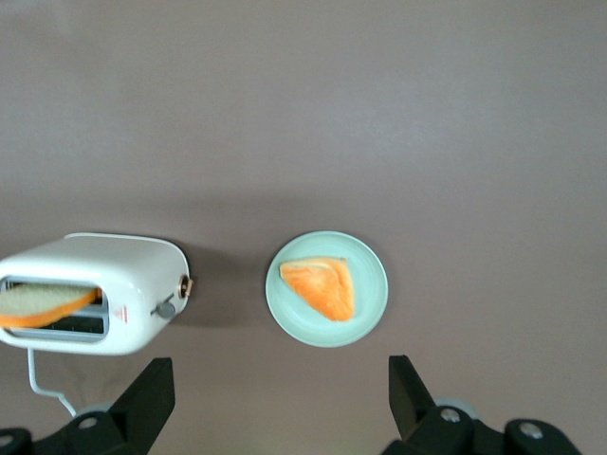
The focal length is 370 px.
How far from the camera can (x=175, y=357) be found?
0.663 m

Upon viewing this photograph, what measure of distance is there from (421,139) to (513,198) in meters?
0.178

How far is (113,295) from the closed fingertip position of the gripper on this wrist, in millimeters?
397

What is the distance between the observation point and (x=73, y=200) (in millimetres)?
616

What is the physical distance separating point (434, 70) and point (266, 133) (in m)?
0.276

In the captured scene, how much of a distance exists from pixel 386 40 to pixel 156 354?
0.661 m

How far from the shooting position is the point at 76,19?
1.847ft

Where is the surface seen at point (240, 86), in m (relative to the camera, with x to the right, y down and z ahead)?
(-0.105, -0.222, 0.570)

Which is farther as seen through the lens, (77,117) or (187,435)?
(187,435)

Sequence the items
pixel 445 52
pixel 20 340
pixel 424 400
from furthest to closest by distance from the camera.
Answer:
pixel 445 52 > pixel 20 340 > pixel 424 400

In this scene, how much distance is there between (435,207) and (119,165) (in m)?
0.523

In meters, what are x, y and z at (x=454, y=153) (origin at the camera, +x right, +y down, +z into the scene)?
(0.232, -0.119, 0.574)

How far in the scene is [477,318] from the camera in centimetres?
62.4

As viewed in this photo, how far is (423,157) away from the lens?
0.578 metres

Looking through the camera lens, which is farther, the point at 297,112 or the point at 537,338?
the point at 537,338

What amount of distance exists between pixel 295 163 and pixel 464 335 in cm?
41.3

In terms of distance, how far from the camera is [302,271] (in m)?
0.584

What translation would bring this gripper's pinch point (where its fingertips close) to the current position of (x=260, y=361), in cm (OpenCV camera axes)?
(-7.5, 18.7, 50.2)

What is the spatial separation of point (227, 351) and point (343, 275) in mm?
258

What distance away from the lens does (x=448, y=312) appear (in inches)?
24.56

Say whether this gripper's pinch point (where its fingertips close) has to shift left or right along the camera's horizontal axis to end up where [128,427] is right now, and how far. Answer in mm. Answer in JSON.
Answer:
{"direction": "left", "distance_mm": 42}

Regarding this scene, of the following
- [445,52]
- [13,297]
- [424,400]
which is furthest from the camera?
[445,52]

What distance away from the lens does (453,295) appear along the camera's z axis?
0.618 meters

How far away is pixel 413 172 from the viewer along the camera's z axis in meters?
0.583

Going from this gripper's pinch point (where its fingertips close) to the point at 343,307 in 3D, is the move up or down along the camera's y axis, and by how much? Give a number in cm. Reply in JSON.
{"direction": "down", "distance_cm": 7.6}

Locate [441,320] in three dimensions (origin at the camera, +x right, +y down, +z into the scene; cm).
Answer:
(23.1, 15.9, 62.7)
